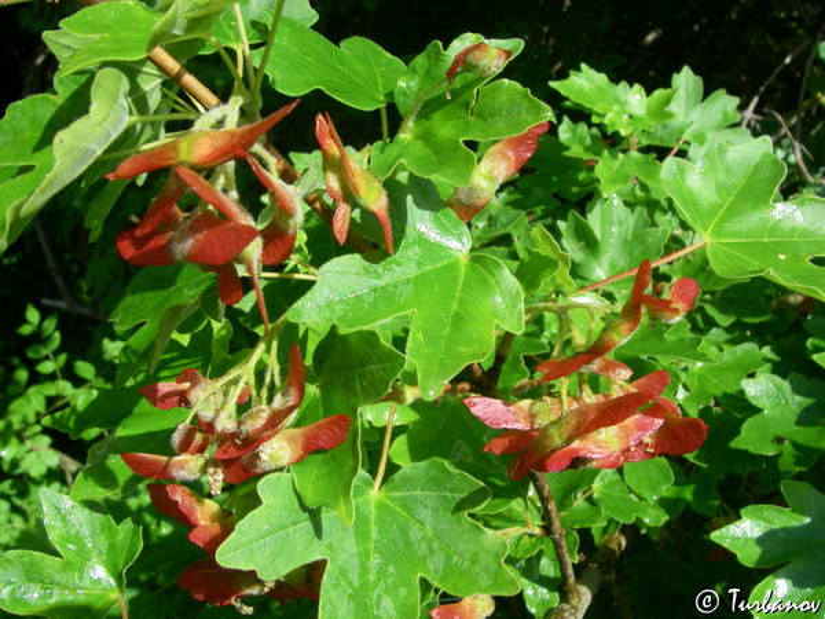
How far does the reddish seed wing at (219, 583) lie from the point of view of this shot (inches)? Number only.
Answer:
11.6
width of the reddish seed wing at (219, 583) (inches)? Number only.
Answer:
0.4
